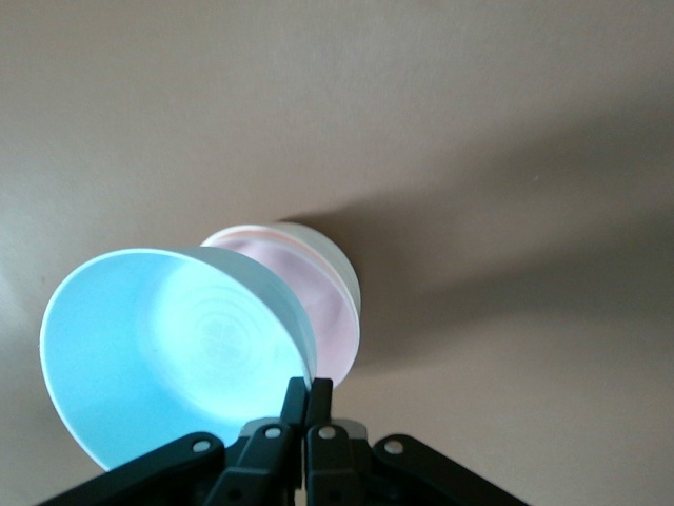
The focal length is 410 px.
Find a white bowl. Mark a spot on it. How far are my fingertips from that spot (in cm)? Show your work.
Where the fingertips would meet: pixel (312, 403), depth ≈ 16.4 cm
White bowl: pixel (329, 252), depth ≈ 24.6 cm
Forward = object depth - fingertip depth = 24.6 - 16.4 = 8.2 cm
Right of the fingertips ≈ 0.4 cm
Down from the fingertips ≈ -6.1 cm
Distance = √(forward² + right² + down²) = √(8.2² + 0.4² + (-6.1)²) = 10.2 cm
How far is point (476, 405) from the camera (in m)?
0.277
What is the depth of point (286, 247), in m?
0.234
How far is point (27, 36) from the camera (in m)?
0.282
